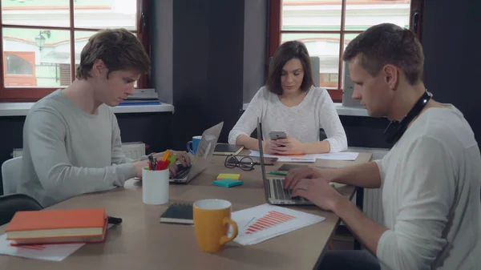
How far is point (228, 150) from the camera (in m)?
2.260
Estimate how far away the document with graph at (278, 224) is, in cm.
116.4
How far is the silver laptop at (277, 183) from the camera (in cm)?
142.3
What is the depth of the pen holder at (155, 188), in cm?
129.8
